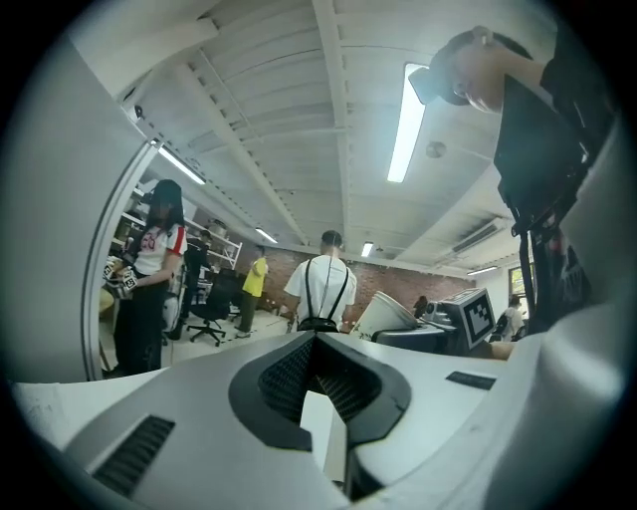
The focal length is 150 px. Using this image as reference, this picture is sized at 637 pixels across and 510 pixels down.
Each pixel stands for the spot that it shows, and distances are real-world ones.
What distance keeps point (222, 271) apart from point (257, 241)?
10.493 ft

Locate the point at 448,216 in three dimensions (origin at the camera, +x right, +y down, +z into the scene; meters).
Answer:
(2.197, -0.653, 2.050)

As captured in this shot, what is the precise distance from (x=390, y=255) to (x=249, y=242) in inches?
194.42

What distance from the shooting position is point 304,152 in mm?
1859

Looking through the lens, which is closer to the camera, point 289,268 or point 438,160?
point 438,160

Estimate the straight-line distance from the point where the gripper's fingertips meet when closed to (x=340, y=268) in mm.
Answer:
1002

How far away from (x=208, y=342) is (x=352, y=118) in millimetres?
3473

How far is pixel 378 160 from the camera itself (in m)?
1.725

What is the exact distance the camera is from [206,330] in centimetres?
189.2

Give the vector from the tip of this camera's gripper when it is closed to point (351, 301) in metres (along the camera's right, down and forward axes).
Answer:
(0.245, 0.298, 0.993)

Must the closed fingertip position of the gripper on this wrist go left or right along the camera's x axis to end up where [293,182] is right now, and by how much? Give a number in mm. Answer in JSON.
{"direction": "left", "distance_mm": 468}

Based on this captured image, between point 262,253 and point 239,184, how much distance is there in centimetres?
160.2

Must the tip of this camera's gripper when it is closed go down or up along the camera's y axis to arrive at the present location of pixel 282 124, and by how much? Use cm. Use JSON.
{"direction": "up", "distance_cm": 163.2}

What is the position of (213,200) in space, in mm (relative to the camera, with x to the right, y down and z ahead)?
(-2720, -1413, 3325)

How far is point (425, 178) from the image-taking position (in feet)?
5.739

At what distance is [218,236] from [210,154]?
1891 millimetres

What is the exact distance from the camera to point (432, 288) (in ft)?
14.347

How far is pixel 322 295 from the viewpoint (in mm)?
1009

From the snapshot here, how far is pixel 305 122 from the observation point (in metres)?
1.396

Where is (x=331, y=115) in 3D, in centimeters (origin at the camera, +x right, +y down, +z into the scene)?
(14.3, -150.0, 126.6)

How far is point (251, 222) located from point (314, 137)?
144.40 inches

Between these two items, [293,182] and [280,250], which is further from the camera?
[280,250]

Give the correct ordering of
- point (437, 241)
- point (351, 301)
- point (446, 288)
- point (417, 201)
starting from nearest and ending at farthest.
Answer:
point (351, 301)
point (417, 201)
point (437, 241)
point (446, 288)

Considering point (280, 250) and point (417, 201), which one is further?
point (280, 250)

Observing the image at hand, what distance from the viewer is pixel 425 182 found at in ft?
5.965

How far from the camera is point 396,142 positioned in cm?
106.3

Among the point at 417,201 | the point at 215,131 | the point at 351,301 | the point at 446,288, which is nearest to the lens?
the point at 351,301
